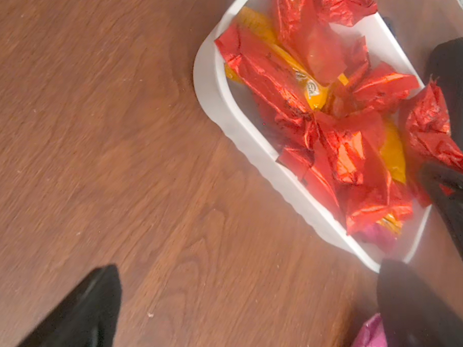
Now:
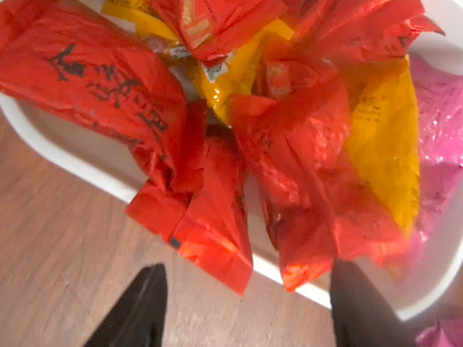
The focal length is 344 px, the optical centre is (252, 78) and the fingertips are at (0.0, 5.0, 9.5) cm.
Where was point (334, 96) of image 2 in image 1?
[377, 122]
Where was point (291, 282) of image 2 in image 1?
[350, 223]
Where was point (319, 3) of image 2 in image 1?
[359, 69]
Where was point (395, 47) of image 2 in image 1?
[394, 105]
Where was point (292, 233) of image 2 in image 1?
[350, 196]
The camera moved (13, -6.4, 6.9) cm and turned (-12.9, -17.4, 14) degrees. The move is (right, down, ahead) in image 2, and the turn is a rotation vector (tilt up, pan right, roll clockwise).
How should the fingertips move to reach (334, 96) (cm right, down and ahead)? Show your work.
Same point in image 1: (377, 122)
Lens distortion: small
Without the rotation = (377, 122) rotated by (12.9, 17.4, -14) degrees = (514, -7)
Parallax in x = 514 − 334 = 180 px
Pixels from centre = 514 − 252 = 262 px
Depth = (focal length × move right − pixels from centre × move ahead) / parallax = (344 × 13 − 262 × 6.9) / 180 = (4472 − 1807.8) / 180 = 2664.2 / 180 = 14.8 cm
Right of the camera = (x − centre x) × depth / focal length = (334 − 252) × 14.8 / 344 = 3.5 cm
Down from the camera = (y − centre y) × depth / focal length = (96 − 78) × 14.8 / 344 = 0.8 cm
Offset = (right, down, depth) − fingertips = (3.5, 0.8, 14.8) − (0.0, 5.0, 9.5) = (3.5, -4.2, 5.3) cm
Between the fingers? no
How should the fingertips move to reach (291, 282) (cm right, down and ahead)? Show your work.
Same point in image 1: (350, 223)
Lens distortion: small
Without the rotation = (350, 223) rotated by (12.9, 17.4, -14) degrees = (494, 111)
Parallax in x = 494 − 291 = 203 px
Pixels from centre = 494 − 252 = 242 px
Depth = (focal length × move right − pixels from centre × move ahead) / parallax = (344 × 13 − 242 × 6.9) / 203 = (4472 − 1669.8) / 203 = 2802.2 / 203 = 13.8 cm
Right of the camera ≈ 1.6 cm
Down from the camera ≈ 7.7 cm
Offset = (right, down, depth) − fingertips = (1.6, 7.7, 13.8) − (0.0, 5.0, 9.5) = (1.6, 2.7, 4.3) cm
Between the fingers? no
